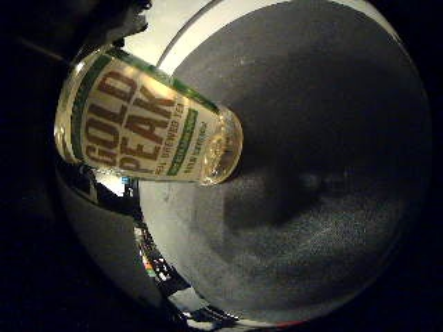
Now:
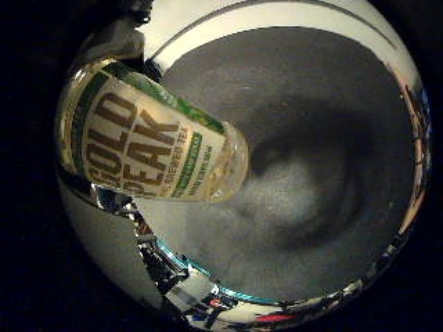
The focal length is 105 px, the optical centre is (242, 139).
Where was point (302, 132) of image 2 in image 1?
[273, 79]
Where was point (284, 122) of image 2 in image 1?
[247, 78]
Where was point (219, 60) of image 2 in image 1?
[200, 56]
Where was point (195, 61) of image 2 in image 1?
[184, 66]
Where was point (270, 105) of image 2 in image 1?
[233, 69]
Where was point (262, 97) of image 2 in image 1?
[226, 66]
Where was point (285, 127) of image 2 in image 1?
[249, 83]
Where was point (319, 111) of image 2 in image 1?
[296, 50]
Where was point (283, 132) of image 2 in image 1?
[245, 89]
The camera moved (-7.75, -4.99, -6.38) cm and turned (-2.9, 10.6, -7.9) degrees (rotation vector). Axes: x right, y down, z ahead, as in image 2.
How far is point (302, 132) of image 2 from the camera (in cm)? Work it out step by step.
In image 1: (273, 79)
Lens distortion: too large to triangulate
Estimated depth ≈ 16.1 cm
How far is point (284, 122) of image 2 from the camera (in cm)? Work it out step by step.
In image 1: (247, 78)
Lens distortion: too large to triangulate
Estimated depth ≈ 17.6 cm
